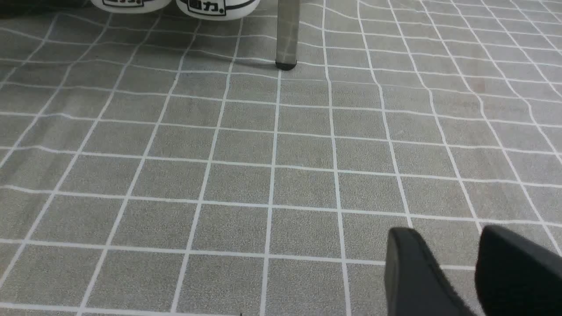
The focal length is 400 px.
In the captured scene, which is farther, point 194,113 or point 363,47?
point 363,47

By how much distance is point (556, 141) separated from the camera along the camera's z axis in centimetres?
33.3

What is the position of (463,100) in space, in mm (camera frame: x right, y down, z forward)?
(168, -57, 369)

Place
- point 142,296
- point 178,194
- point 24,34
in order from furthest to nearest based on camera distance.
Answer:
point 24,34 → point 178,194 → point 142,296

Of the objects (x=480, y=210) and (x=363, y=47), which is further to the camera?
(x=363, y=47)

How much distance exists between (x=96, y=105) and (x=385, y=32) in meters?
0.321

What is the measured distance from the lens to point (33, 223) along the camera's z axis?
0.243 m

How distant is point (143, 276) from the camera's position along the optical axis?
0.222m

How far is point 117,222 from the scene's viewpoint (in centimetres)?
24.7

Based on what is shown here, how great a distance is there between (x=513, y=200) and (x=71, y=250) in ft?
0.952

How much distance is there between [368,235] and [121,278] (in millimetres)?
148

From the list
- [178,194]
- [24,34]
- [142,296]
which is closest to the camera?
[142,296]

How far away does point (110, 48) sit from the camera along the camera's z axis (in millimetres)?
404

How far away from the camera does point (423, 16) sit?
50.0 centimetres

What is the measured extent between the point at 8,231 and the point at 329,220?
19.7 cm

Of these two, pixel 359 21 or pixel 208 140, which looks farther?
pixel 359 21

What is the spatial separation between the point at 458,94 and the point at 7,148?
38.1cm

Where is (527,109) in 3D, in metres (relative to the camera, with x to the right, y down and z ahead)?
(0.225, -0.048, 0.366)

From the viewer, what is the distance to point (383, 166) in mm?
299

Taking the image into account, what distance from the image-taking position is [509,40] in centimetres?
46.7

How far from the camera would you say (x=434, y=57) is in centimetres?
42.5

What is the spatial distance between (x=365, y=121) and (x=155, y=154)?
0.566ft

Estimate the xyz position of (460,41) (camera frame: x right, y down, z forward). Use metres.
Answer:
(0.205, -0.137, 0.457)
